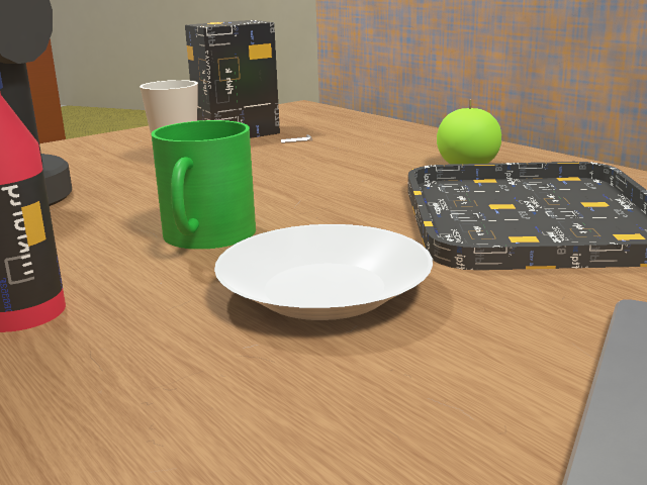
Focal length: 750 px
Question: How far off is the plate @ (x=324, y=269) from the box @ (x=236, y=73)?
Answer: 19.3 inches

Question: In the actual world, the tray @ (x=544, y=216) is how far from the spot at (x=467, y=200)?
Answer: 3.2 inches

Question: the depth at the tray @ (x=544, y=216)?
Answer: 26.9 inches

Question: depth of the spot at (x=467, y=200)
Answer: 28.9 inches

Question: Please report the distance between the lens and the plate @ (x=324, y=269).
Answer: 22.9 inches

Question: Please report the distance between the lens and the spot at (x=80, y=153).
Answer: 38.5 inches

